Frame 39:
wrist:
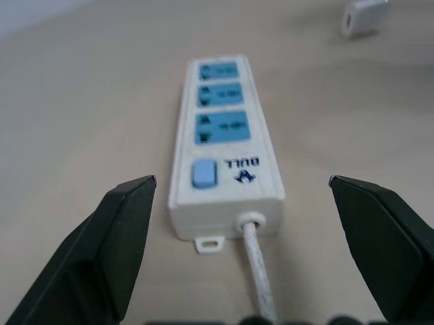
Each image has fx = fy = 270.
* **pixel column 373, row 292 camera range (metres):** 0.077
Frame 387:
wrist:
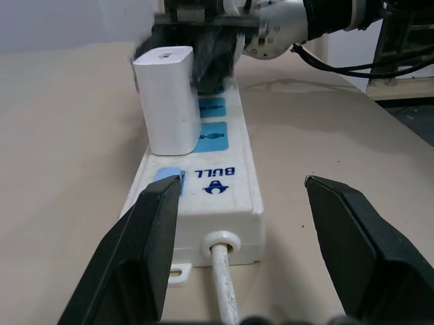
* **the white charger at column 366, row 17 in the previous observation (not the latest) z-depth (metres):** 0.313
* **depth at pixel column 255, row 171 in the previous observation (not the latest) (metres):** 0.143
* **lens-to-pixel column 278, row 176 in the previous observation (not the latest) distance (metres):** 0.140
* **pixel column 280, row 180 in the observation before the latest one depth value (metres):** 0.138
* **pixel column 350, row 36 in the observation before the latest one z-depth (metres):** 0.342
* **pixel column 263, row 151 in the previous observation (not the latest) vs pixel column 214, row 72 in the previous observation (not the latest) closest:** pixel column 263, row 151 in the previous observation (not the latest)
